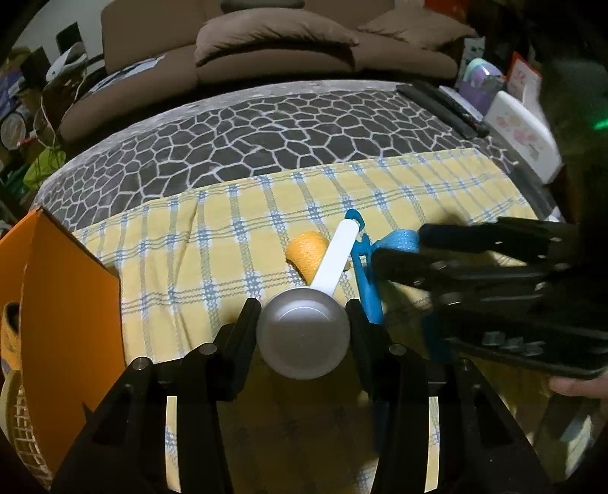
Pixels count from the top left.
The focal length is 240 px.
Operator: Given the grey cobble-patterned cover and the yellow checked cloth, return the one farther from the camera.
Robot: the grey cobble-patterned cover
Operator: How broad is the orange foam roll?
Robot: 2.3cm
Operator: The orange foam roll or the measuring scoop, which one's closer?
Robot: the measuring scoop
